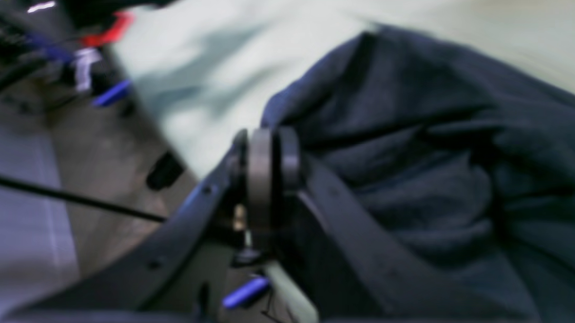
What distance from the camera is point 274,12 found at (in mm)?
294

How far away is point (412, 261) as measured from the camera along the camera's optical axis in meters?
0.059

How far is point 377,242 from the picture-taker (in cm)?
6.4

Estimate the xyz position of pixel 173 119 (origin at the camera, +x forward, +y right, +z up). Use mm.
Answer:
(311, -126, 47)

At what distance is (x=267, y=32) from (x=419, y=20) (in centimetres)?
13.7

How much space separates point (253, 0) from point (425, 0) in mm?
173

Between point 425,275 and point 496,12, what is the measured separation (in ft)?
0.730

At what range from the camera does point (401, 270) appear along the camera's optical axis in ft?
0.186

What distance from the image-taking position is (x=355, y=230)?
0.217 ft

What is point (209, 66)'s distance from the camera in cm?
31.2

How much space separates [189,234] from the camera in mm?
65

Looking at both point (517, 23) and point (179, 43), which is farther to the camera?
point (179, 43)

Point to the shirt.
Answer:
(431,186)

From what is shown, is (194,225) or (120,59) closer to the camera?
(194,225)

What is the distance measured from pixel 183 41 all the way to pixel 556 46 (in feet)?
1.119

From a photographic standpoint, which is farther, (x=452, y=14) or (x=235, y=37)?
(x=235, y=37)

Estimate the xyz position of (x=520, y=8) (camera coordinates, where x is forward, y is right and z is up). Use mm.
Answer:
(197, 151, 100)

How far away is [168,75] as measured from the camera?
1.112ft
